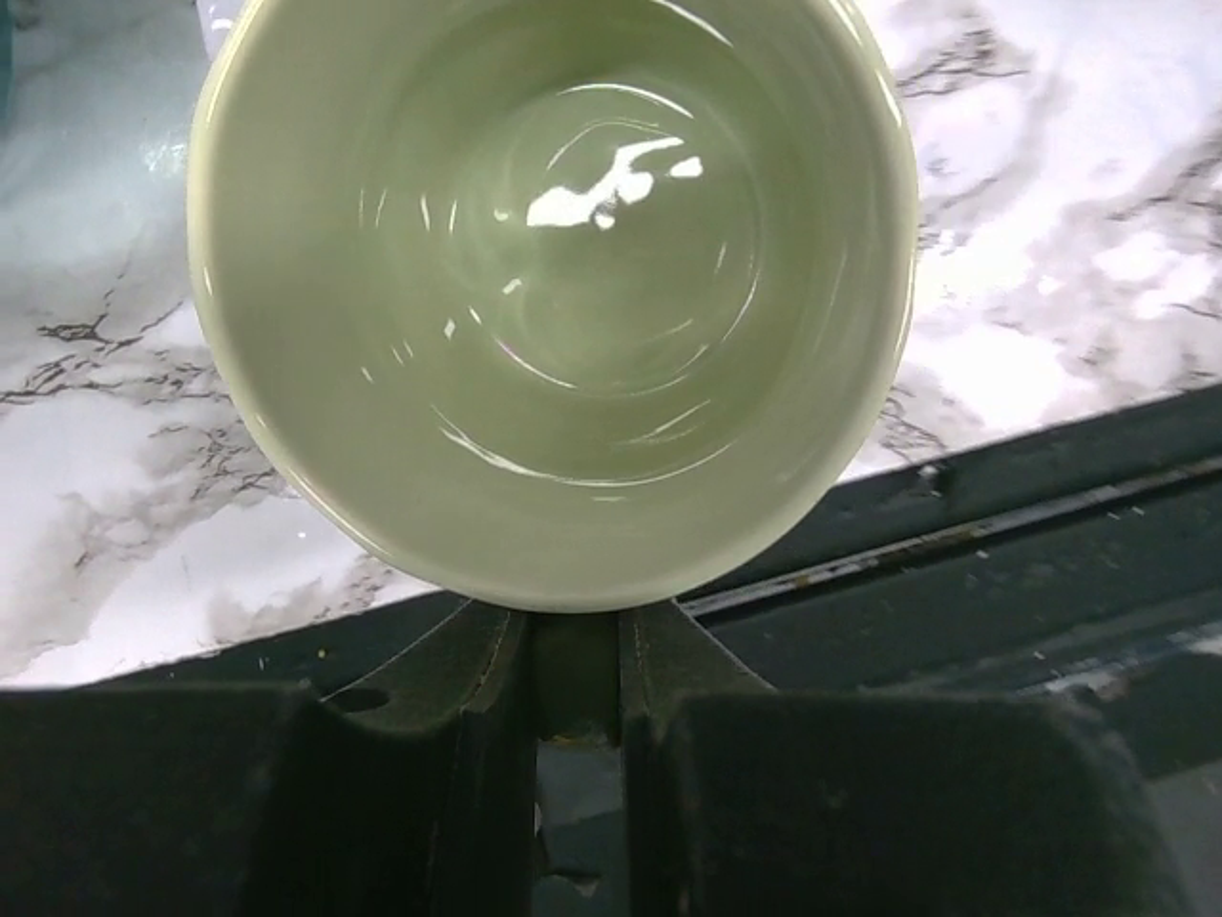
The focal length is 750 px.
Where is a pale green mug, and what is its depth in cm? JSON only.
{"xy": [554, 268], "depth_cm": 16.5}
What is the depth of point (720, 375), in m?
0.154
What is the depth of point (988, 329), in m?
0.225
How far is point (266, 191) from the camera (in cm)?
10.6
